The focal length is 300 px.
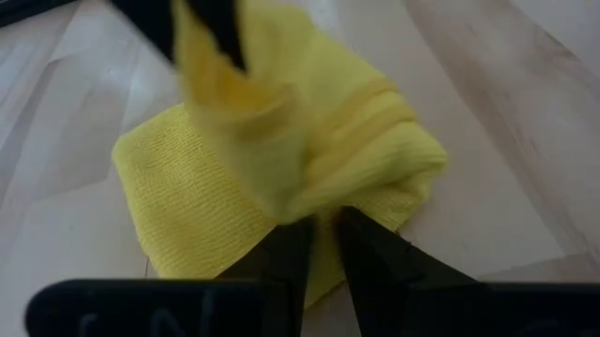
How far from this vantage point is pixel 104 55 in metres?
0.223

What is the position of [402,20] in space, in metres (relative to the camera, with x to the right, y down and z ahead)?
(0.054, -0.082, 0.162)

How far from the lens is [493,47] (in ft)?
0.446

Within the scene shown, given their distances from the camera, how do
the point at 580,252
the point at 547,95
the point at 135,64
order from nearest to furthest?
the point at 580,252 < the point at 547,95 < the point at 135,64

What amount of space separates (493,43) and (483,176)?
2.84 inches

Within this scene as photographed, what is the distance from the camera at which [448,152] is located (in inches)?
4.50

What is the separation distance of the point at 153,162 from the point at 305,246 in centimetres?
8.3

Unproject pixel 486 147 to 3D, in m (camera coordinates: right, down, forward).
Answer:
(0.067, -0.009, 0.111)

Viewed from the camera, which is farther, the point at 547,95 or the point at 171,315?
the point at 547,95

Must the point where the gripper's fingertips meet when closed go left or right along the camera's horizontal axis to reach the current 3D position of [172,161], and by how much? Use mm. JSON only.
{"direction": "left", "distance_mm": 65}

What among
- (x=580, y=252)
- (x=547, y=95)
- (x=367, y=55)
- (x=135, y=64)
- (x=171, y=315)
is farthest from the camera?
(x=135, y=64)

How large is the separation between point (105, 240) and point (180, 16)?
0.101 metres

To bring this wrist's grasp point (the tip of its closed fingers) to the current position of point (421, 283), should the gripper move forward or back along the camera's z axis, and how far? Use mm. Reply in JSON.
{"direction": "back", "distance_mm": 53}

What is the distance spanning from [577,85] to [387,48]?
0.258 ft

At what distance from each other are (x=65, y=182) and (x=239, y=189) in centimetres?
10.5

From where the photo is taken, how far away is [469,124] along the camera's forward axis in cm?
11.8

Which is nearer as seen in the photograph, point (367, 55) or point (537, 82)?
point (537, 82)

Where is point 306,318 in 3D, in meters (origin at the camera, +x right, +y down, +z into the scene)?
(0.001, 0.047, 0.097)

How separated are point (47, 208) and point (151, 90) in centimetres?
8.5

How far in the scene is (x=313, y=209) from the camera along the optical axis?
10.1 cm

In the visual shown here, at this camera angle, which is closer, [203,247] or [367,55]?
[203,247]

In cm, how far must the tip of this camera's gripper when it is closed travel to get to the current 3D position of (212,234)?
4.3

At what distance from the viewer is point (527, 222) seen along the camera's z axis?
0.093 meters

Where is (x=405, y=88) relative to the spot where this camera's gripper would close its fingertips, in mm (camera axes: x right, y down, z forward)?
(36, -57, 27)

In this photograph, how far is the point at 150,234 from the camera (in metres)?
0.113

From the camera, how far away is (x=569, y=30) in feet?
0.427

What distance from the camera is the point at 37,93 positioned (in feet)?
0.707
